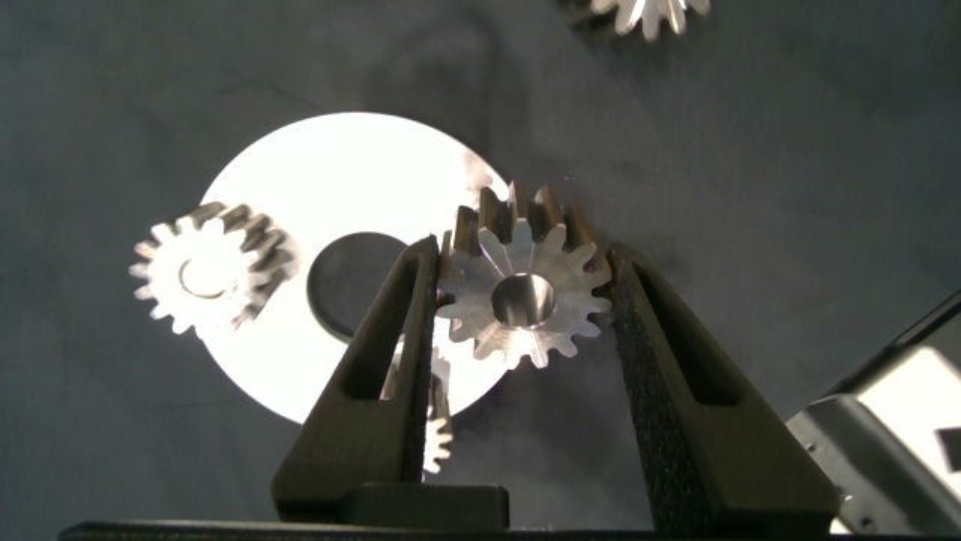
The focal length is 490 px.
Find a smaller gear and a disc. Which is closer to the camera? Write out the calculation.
Smaller gear: pixel (523, 293), depth ≈ 11.4 cm
Disc: pixel (278, 179), depth ≈ 17.6 cm
Depths: 11.4 < 17.6
Closer to the camera: smaller gear
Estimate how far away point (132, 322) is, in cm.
19.5
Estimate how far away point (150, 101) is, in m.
0.168
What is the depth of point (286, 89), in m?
0.172
